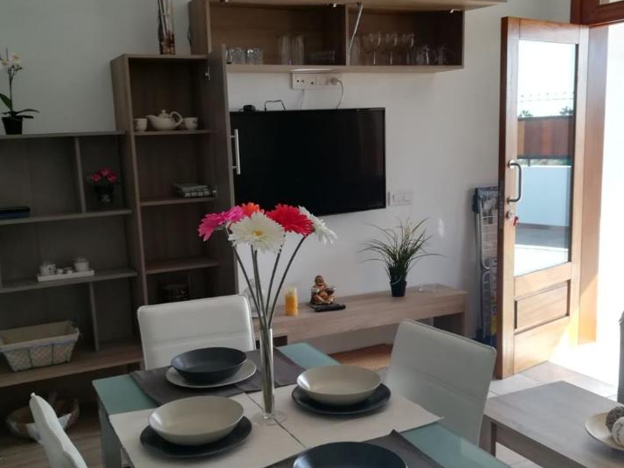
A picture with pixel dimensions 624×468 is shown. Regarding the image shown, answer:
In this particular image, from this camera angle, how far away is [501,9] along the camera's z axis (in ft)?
15.0

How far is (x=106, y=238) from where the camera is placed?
349 centimetres

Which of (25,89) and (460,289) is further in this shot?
(460,289)

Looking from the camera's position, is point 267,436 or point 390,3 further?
point 390,3

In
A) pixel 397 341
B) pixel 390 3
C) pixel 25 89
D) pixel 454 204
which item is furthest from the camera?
pixel 454 204

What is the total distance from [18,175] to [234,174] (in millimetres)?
1053

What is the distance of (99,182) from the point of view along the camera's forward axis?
328 cm

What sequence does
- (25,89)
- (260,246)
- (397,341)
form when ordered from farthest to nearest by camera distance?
(25,89) > (397,341) > (260,246)

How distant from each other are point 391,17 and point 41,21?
6.62 feet

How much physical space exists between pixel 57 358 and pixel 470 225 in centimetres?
278

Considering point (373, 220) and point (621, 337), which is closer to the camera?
point (621, 337)

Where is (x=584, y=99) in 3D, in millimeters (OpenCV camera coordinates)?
(1749, -863, 4466)

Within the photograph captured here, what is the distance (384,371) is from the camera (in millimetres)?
4004

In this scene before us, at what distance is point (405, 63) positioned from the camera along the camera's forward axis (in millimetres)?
4139

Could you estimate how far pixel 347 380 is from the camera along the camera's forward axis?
202 cm

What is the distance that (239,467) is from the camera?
1.58 metres

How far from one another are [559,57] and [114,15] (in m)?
2.68

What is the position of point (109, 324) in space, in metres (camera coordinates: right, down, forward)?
(-1.05, 0.47, 3.53)

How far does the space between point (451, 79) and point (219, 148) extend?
1.83m

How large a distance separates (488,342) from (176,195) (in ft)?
7.75

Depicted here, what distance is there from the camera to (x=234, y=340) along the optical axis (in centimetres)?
263

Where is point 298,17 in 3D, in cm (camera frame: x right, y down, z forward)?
(-8, -121, 388)

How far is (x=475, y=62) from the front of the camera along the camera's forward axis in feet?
14.9
